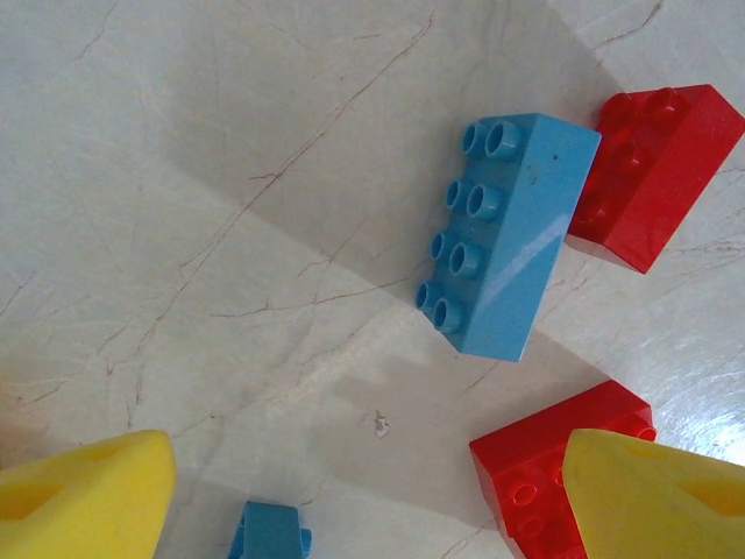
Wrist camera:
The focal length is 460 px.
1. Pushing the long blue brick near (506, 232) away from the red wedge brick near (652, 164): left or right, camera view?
left
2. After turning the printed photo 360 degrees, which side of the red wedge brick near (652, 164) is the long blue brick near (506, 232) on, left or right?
left
